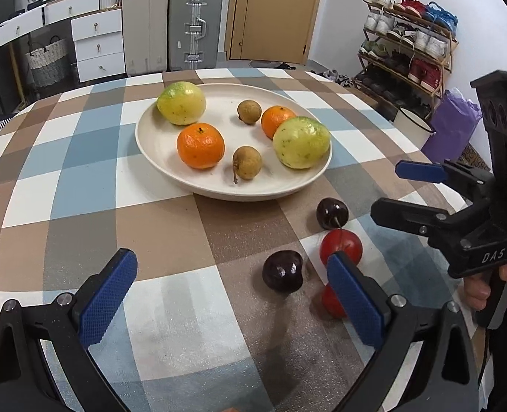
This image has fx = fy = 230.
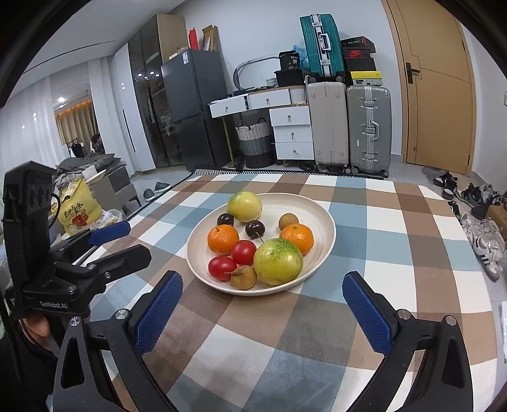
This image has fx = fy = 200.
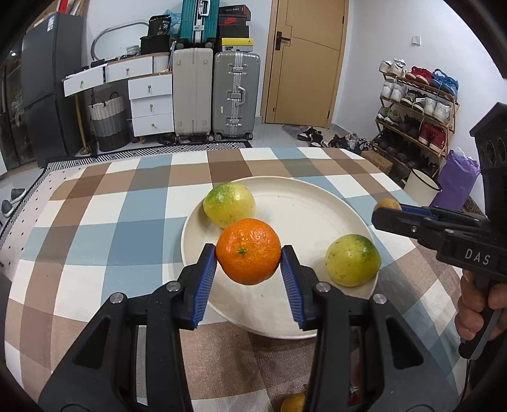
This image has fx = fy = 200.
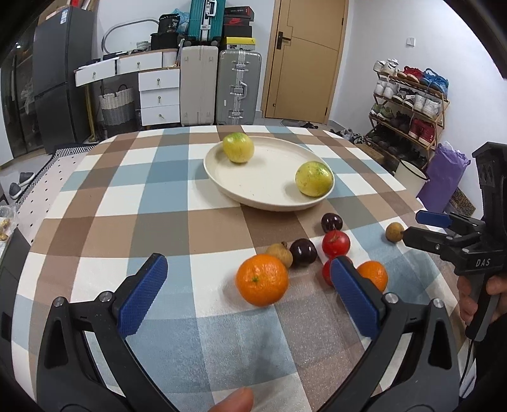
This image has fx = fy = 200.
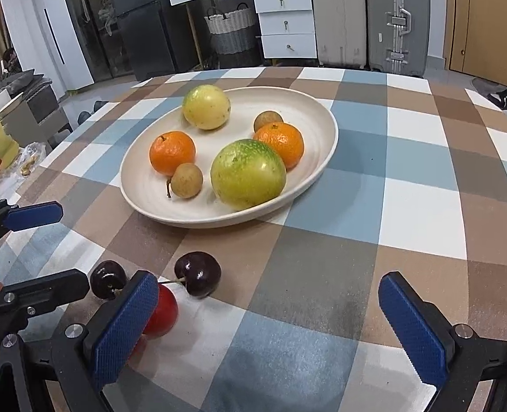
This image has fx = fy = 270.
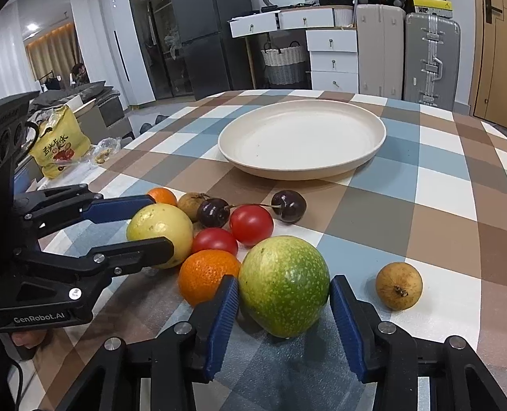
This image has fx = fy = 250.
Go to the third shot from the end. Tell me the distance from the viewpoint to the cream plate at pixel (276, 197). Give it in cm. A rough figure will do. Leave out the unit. 31
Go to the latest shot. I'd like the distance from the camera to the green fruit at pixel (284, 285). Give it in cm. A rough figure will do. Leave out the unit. 10
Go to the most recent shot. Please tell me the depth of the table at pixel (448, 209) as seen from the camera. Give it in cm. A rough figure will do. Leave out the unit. 18
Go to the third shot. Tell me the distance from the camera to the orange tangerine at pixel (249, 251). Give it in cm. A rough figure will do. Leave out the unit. 11
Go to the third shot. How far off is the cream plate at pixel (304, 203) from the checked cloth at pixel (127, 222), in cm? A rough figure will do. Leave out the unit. 27
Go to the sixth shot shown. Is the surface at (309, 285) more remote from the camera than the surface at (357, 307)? yes
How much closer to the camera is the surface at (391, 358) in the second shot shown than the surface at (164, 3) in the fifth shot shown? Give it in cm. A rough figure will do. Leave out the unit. 147
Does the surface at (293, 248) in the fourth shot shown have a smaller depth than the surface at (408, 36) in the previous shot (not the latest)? yes
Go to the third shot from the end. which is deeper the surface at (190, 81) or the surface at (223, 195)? surface at (190, 81)
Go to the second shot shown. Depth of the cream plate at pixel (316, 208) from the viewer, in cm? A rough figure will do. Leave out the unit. 30
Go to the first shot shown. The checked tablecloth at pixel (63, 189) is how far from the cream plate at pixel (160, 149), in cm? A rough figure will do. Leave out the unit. 12
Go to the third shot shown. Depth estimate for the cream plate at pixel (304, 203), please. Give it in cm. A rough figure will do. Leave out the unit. 29
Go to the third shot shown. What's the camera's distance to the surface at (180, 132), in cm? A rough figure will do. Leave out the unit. 156
